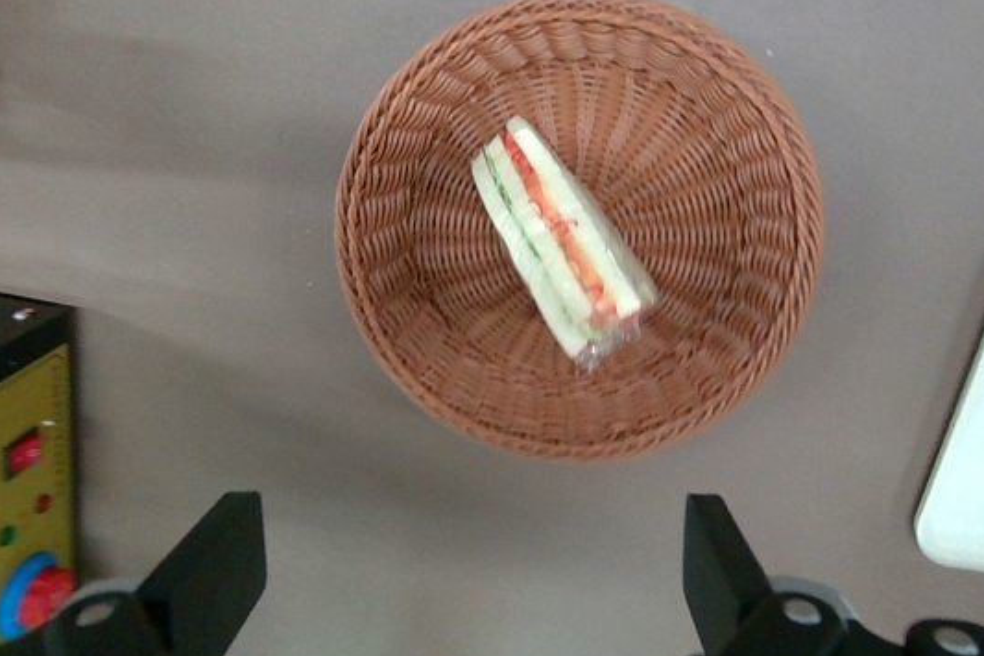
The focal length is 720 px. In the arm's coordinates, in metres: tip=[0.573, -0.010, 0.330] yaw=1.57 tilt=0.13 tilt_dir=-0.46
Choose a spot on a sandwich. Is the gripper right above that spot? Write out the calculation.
Sandwich: at (562, 239)
Going straight down, the gripper lands at: (533, 248)
Error right in the image ≈ 0.016 m
Error up in the image ≈ 0.006 m
Image right, in the arm's axes = (cos(yaw), sin(yaw)) = (cos(1.57), sin(1.57)) = (0.001, 1.000)
Image up, in the arm's axes = (-sin(yaw), cos(yaw)) = (-1.000, 0.001)
Move = error right × image right + error up × image up = 0.016 × (0.001, 1.000) + 0.006 × (-1.000, 0.001) = (-0.006, 0.016) m
Goal = tip + move = (0.573, -0.010) + (-0.006, 0.016) = (0.567, 0.006) m
Length of the move = √((-0.006)² + 0.016²) = 0.017 m
Lined up (within 0.02 m)? 0.017 < 0.02, so yes
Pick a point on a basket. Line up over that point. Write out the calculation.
Basket: at (750, 209)
Going straight down, the gripper lands at: (533, 248)
Error right in the image ≈ 0.136 m
Error up in the image ≈ 0.007 m
Image right, in the arm's axes = (cos(yaw), sin(yaw)) = (cos(1.57), sin(1.57)) = (0.001, 1.000)
Image up, in the arm's axes = (-sin(yaw), cos(yaw)) = (-1.000, 0.001)
Move = error right × image right + error up × image up = 0.136 × (0.001, 1.000) + 0.007 × (-1.000, 0.001) = (-0.007, 0.136) m
Goal = tip + move = (0.573, -0.010) + (-0.007, 0.136) = (0.566, 0.126) m
Length of the move = √((-0.007)² + 0.136²) = 0.136 m
Lined up already (within 0.02 m)? 0.136 ≥ 0.02, so no
